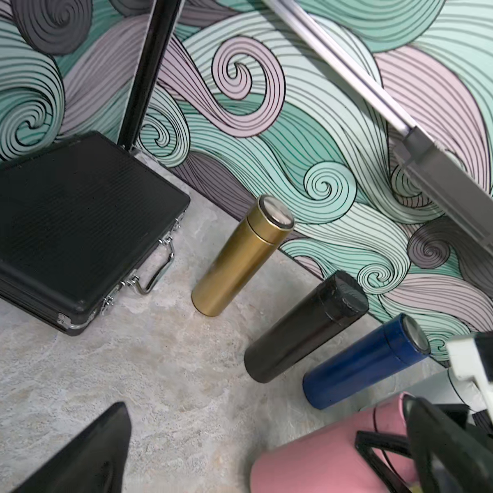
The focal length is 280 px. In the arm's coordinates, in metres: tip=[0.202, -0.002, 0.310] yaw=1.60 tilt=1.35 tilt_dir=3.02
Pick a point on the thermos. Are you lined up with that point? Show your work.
Thermos: at (328, 466)
Where the gripper would land if lowered straight down: below the image
Offset right in the image ≈ 0.173 m
Offset up in the image ≈ 0.032 m
Image right, in the arm's axes = (cos(yaw), sin(yaw)) = (cos(1.60), sin(1.60)) = (-0.029, 1.000)
Image up, in the arm's axes = (-sin(yaw), cos(yaw)) = (-1.000, -0.029)
Move = offset right · image right + offset up · image up = 0.173 · (-0.029, 1.000) + 0.032 · (-1.000, -0.029) = (-0.037, 0.172) m
Target = tip + move = (0.202, -0.002) + (-0.037, 0.172) = (0.165, 0.170) m
Length of the move = √((-0.037)² + 0.172²) = 0.176 m
Lined up (within 0.02 m)? 0.176 ≥ 0.02, so no
